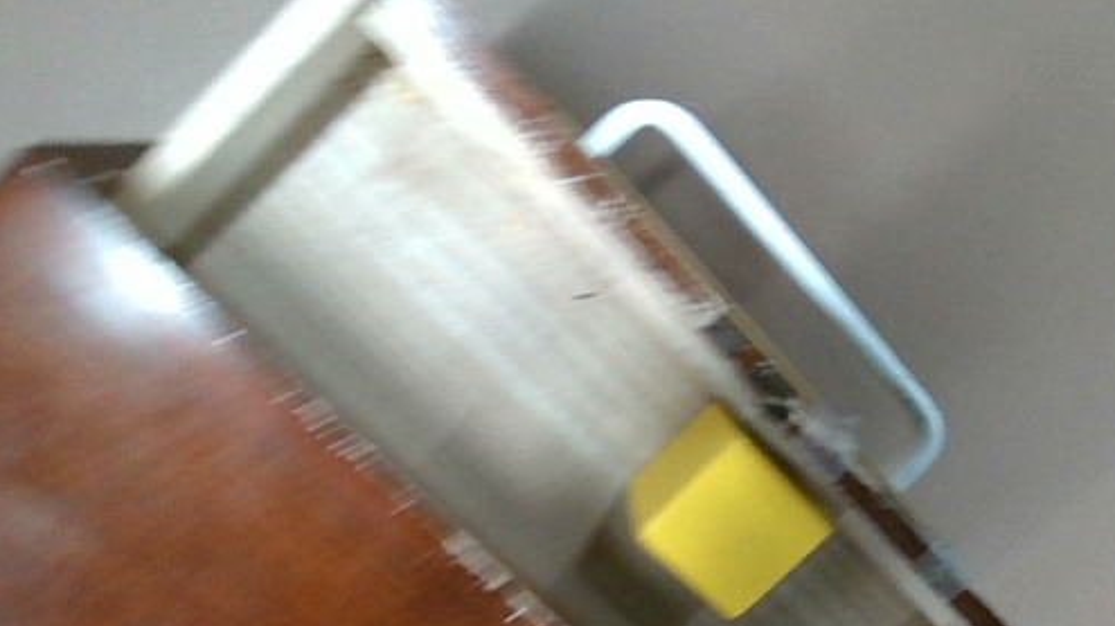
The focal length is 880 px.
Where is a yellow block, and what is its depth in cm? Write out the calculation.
Position in the image: (721, 516)
Edge pixels: (659, 452), (782, 578)
Size in the image = sqrt((782 - 659)**2 + (578 - 452)**2) = 176 px
Real size ~ 5.8 cm
Depth = focal length * real size / size in the image = 880 * 5.8 / 176 = 29.0 cm
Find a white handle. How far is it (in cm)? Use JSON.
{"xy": [911, 464], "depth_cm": 48.0}
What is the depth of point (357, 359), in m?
0.287
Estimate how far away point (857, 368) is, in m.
0.464
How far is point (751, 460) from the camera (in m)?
0.262
